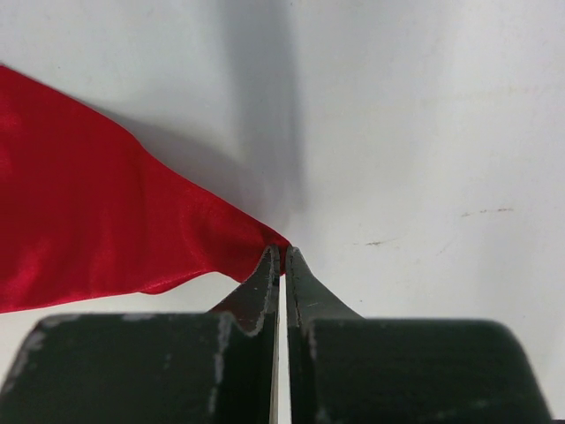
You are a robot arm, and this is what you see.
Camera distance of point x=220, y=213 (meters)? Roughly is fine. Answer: 0.16 m
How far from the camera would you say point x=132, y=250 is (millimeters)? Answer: 170 mm
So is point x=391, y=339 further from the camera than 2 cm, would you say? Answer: yep
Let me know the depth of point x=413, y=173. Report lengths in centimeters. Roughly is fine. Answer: 16 cm
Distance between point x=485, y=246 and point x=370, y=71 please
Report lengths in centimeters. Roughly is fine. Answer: 11 cm
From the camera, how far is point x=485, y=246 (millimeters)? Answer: 174 mm
